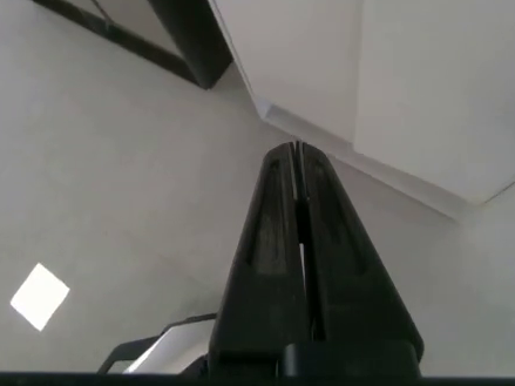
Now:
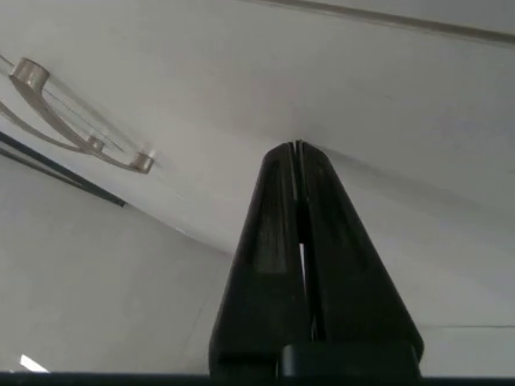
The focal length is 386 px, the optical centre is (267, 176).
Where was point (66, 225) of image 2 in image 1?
[141, 104]
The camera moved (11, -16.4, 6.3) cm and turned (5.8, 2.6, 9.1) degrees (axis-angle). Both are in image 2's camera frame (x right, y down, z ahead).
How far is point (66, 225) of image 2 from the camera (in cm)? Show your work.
Same point in image 1: (141, 104)
Lens distortion: small
Without the rotation = (141, 104) rotated by (-5.8, -2.6, -9.1) degrees = (116, 165)
Disparity in y = 165 - 225 = -60 px
Pixels from centre = 165 - 176 = -11 px
Depth = (focal length · move down - pixels from centre · move ahead) / disparity = (386 · (-16.4) - (-11) · 6.3) / (-60) = (-6330.4 - (-69.3)) / (-60) = -6261.1 / (-60) = 104.4 cm
